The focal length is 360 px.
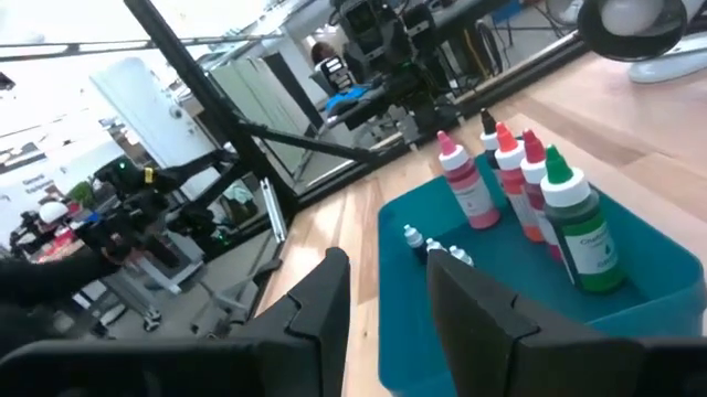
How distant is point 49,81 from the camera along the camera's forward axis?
3.402 meters

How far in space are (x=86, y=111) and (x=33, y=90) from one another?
415 mm

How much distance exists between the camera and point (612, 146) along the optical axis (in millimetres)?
400

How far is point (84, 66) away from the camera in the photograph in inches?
143.34

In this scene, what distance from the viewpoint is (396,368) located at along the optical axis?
0.246 metres

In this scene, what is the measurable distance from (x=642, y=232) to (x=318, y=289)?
0.774ft

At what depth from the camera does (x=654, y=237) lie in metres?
0.211

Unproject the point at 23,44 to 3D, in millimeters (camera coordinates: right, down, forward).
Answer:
(-3075, -1454, 3313)

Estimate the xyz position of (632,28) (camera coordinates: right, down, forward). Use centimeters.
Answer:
(33.1, -20.6, 42.3)

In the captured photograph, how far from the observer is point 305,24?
433.9 centimetres

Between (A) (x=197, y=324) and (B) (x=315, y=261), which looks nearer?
(B) (x=315, y=261)

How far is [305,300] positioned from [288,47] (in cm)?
479.2

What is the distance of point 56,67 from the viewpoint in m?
3.472

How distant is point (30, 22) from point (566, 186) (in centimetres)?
469.5

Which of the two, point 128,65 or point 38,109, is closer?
point 38,109

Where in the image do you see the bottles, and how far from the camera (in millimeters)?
(528, 175), 273 millimeters

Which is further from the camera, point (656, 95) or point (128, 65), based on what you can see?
point (128, 65)

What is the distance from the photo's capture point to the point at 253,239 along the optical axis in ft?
2.839
